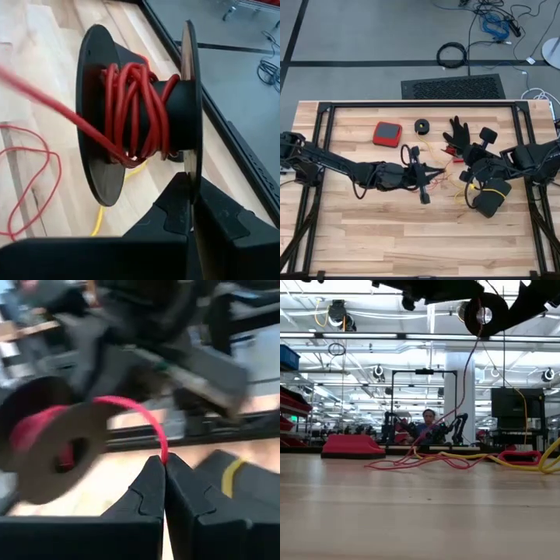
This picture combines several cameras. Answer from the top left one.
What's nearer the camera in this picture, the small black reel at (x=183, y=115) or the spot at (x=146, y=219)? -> The spot at (x=146, y=219) is closest.
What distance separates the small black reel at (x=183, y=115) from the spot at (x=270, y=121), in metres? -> That's roughly 2.182 m.
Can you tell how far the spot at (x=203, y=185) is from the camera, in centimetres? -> The camera is 9.0 cm from the spot at (x=203, y=185).
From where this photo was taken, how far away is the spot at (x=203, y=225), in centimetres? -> 8.0 cm or so.
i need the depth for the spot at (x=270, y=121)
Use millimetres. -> Maybe 1994 mm.
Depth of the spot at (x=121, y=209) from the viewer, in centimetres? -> Around 33.9 cm.
